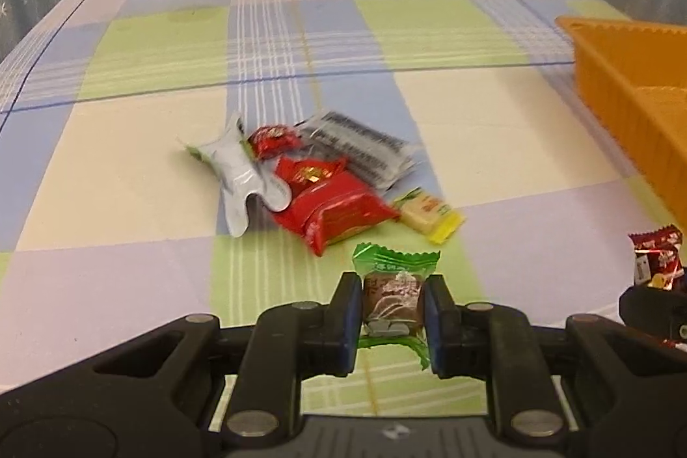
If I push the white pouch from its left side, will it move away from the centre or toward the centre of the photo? toward the centre
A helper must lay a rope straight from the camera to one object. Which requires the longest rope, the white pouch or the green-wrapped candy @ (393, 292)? the white pouch
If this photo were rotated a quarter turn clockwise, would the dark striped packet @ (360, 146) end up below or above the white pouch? below
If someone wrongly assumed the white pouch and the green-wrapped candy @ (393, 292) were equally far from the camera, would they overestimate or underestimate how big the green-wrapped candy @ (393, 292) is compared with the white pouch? overestimate
